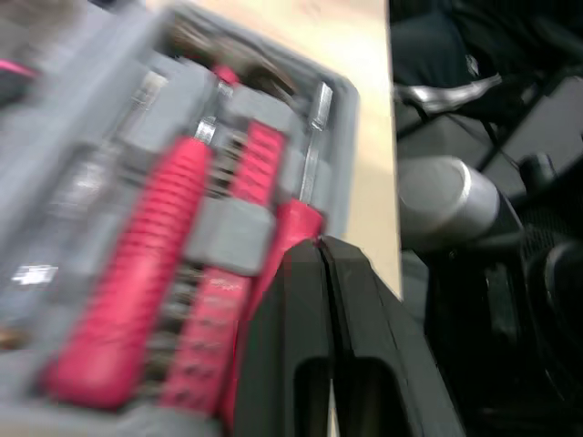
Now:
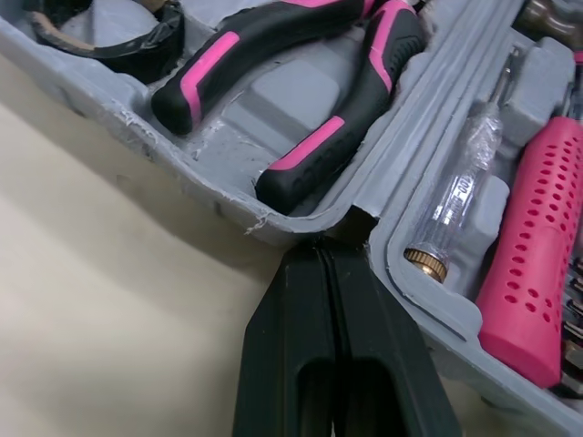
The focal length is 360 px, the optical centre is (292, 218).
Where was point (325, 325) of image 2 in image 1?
on the gripper
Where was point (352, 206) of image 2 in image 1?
out of view
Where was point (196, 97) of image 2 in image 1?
out of view
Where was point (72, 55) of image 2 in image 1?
out of view
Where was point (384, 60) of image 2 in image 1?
out of view
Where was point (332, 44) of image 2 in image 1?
out of view
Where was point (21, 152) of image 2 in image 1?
out of view
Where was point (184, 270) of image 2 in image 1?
out of view
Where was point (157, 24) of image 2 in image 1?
out of view
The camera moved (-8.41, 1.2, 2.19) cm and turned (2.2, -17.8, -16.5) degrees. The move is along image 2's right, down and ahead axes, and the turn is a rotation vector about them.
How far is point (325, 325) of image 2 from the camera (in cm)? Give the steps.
Same point in image 1: it moves with the camera, so can't triangulate
Depth by eye ~ 6.0 cm
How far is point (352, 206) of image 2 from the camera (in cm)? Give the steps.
Same point in image 1: out of view, so can't triangulate
Depth by eye ~ 8.8 cm
